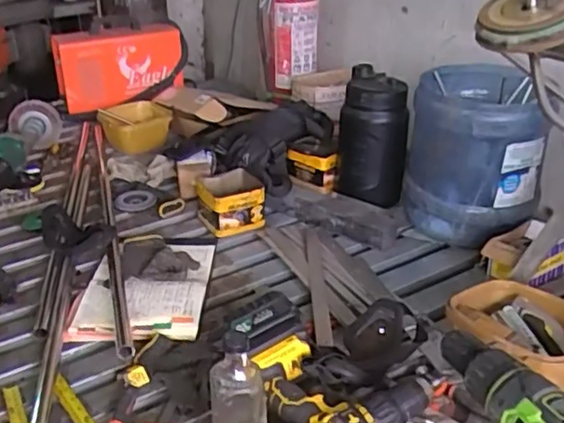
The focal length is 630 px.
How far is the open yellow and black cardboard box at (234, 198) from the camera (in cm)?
132.2
